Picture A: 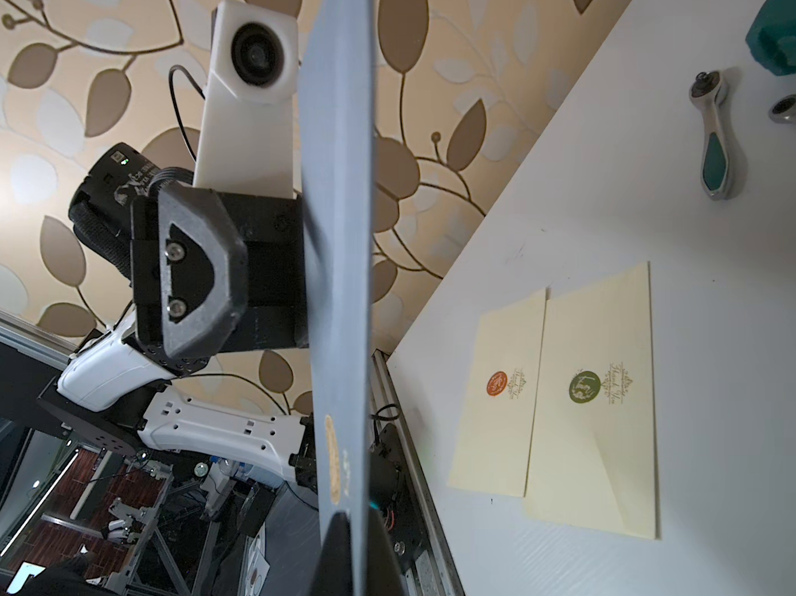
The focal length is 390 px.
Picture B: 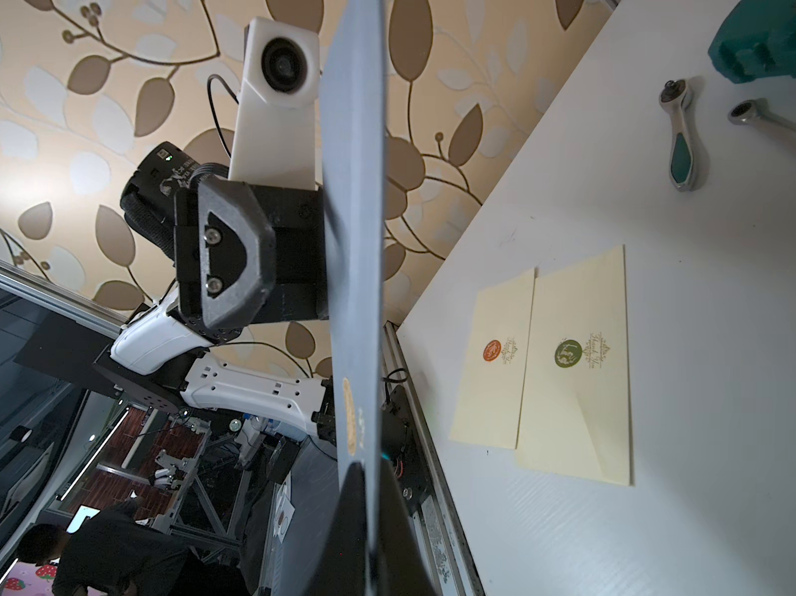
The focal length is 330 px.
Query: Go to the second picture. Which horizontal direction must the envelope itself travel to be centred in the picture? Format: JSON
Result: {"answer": "left"}
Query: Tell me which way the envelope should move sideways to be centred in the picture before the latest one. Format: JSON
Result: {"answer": "left"}
